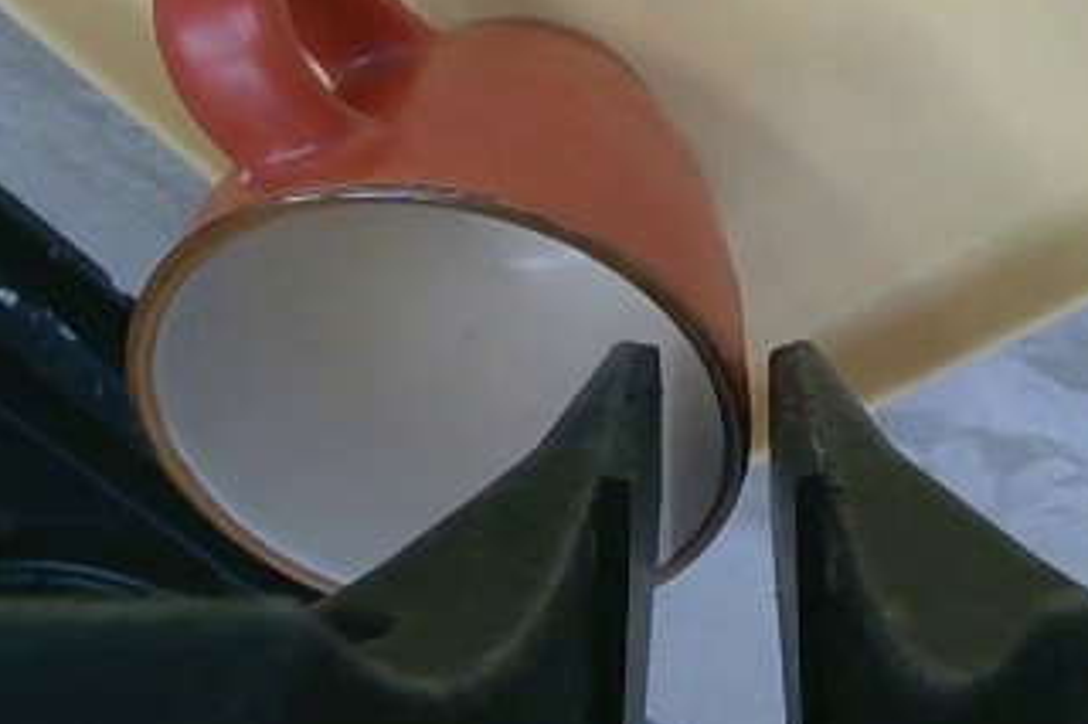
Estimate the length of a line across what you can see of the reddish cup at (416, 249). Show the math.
Physical size ≈ 5.6 cm
Edge pixels: (175, 249), (725, 249)
Size in pixels = 725 − 175 = 550 px
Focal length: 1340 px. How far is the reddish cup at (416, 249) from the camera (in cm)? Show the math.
Depth = focal length × physical size / size in pixels = 1340 × 5.6 / 550 = 13.6 cm
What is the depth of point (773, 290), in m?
0.197
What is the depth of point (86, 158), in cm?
19.5
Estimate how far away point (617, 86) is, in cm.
15.9
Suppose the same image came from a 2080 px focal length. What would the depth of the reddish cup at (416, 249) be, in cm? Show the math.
Depth = focal length × physical size / size in pixels = 2080 × 5.6 / 550 = 21.2 cm
